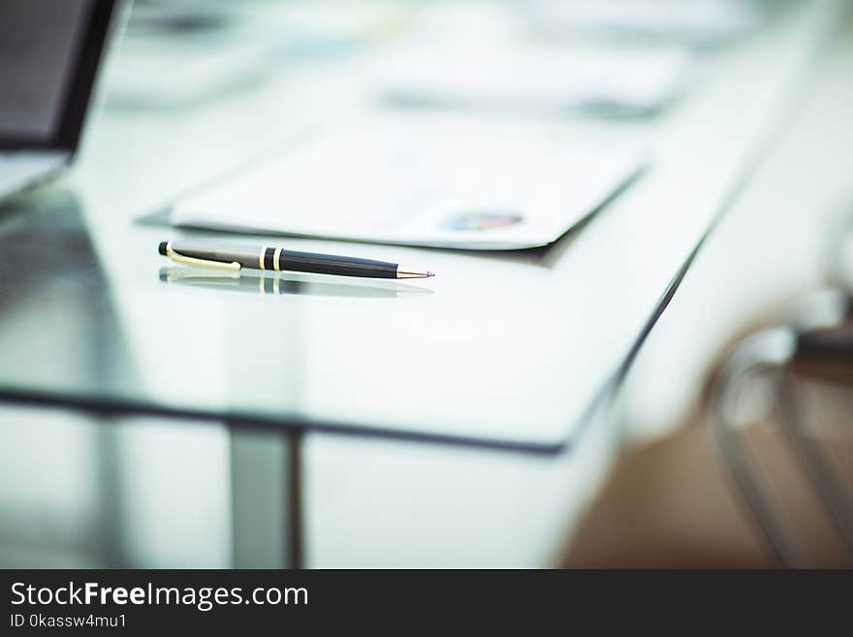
Question: Is the black pen barrel @ (335, 265) bigger than the document @ (422, 188), or the other way around?
Answer: the document

Question: The pen @ (282, 261) length? Roughly is fine.
Answer: roughly 0.14 m

Question: Which has more distance from the camera: the document @ (422, 188) or the pen @ (282, 261)?
Answer: the document

Question: Quick question, how long is the pen clip @ (200, 261)? Roughly is fine.
Answer: roughly 0.04 m

Question: Please work out how wide the pen @ (282, 261) is. Roughly is fine.
Answer: roughly 0.01 m

Question: how far is the document @ (422, 188) from the pen @ (282, 261) in real life
Roughly is fine.
Answer: roughly 0.16 m

